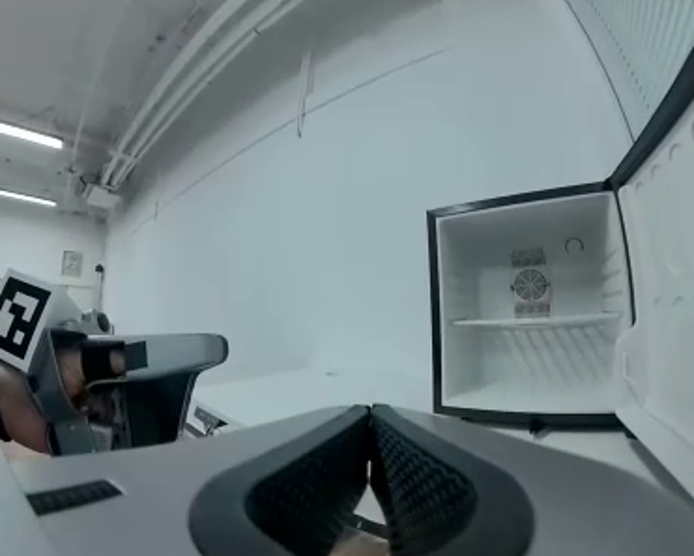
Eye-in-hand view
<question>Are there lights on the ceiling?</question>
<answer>Yes, there are.</answer>
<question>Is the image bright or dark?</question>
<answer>Fairly bright</answer>
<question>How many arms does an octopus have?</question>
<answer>An octopus has eight arms.</answer>
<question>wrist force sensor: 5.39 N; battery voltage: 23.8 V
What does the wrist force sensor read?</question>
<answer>The wrist force sensor reads 5.39 N.</answer>
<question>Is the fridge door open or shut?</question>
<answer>Open</answer>
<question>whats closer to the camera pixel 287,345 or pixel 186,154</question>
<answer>pixel 287,345</answer>
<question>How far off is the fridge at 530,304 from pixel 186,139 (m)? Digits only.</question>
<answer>3.75</answer>
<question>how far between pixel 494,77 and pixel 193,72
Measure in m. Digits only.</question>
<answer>2.28</answer>
